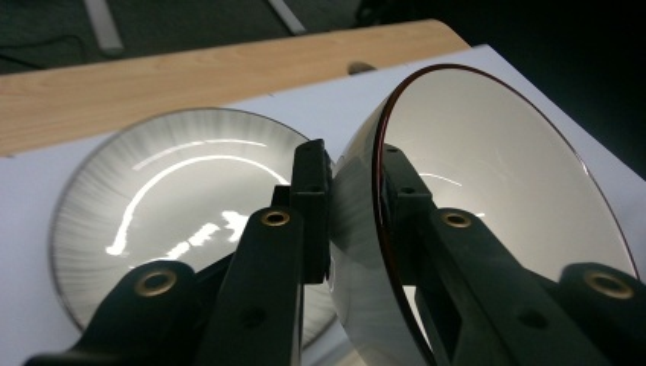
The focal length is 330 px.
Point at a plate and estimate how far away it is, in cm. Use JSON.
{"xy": [174, 206], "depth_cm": 22.9}
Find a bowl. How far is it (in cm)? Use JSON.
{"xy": [489, 200], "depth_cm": 15.4}
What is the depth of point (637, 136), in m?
0.555
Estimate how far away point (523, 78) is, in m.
0.487
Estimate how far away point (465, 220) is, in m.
0.073
